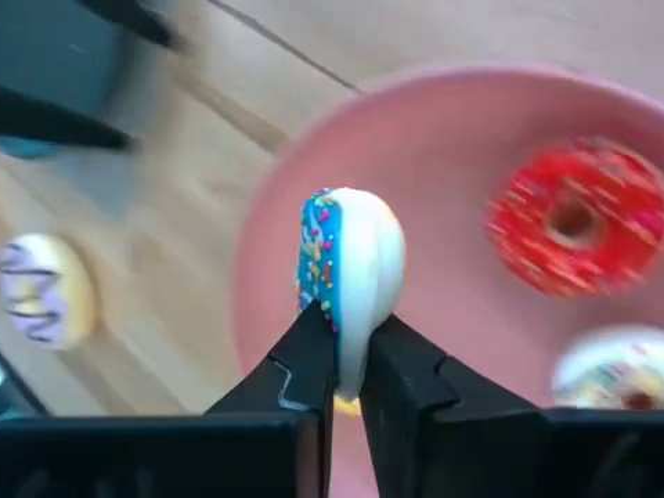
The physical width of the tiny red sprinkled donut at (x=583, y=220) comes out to 47 mm.
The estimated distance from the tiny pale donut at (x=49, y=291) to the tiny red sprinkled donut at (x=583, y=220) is 300 mm.
